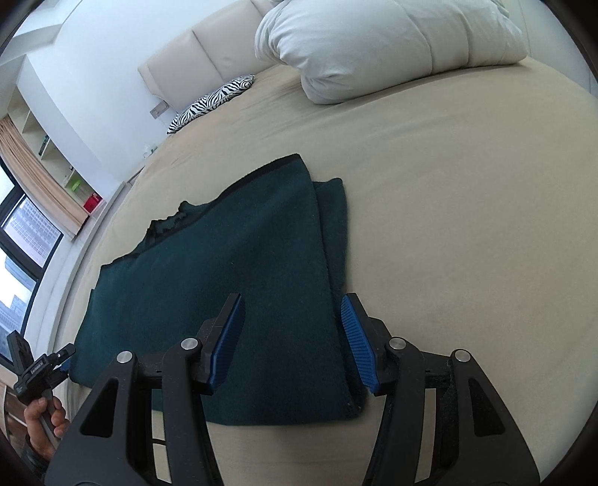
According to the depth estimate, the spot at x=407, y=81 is 0.349m from the camera.
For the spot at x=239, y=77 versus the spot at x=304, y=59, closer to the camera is the spot at x=304, y=59.
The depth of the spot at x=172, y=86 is 1.310m.
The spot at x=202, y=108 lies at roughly 1.140m from the camera.
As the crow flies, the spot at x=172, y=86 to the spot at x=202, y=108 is 0.599m.
